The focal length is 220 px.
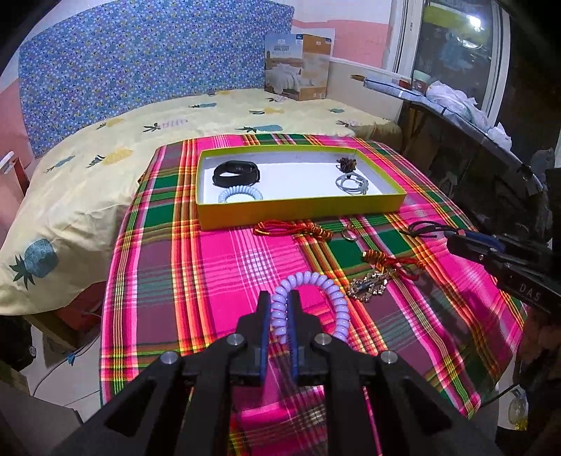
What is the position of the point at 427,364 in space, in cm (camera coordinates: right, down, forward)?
(13.4, 11.0, 13.3)

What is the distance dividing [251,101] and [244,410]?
1.370 meters

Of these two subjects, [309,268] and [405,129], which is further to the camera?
[405,129]

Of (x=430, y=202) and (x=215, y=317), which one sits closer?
(x=215, y=317)

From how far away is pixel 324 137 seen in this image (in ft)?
1.557

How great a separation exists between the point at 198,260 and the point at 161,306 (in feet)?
0.188

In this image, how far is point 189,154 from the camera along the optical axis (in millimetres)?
351

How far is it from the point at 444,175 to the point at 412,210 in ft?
4.000

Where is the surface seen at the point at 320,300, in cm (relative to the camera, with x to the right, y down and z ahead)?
(3.7, 5.1, 18.0)

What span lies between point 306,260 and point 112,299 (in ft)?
0.633

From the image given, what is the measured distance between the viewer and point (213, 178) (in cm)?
27.9

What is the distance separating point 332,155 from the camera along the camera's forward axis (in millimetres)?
361

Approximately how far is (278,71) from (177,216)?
1547 mm

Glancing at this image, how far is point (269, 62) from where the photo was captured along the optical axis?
120.3 cm

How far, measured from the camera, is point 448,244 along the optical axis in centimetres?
15.2

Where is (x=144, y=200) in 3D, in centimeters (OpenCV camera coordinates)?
(-18.1, -5.5, 24.9)

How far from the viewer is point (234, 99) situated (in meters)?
1.113

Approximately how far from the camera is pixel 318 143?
437 mm

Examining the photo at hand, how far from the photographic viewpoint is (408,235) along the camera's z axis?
10.02 inches

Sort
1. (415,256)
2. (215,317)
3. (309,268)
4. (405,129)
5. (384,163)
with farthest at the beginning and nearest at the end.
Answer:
1. (405,129)
2. (384,163)
3. (415,256)
4. (309,268)
5. (215,317)

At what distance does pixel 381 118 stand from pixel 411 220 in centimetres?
121.2

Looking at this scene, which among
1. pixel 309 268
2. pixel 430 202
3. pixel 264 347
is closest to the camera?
pixel 264 347

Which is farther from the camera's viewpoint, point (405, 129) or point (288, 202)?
point (405, 129)
